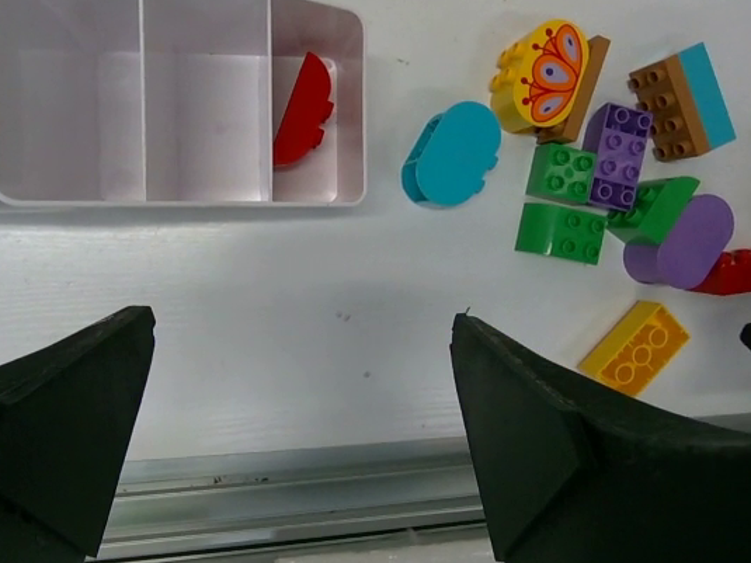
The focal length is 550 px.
- Would a robot be mistaken if it reported that the red lego at (301, 134) appears left of the orange butterfly brick at (535, 87) in the camera image?
= no
- If the camera photo were rotated 360 degrees, which side of the orange butterfly brick at (535, 87) would the red lego at (301, 134) appear on: left or right?
= left
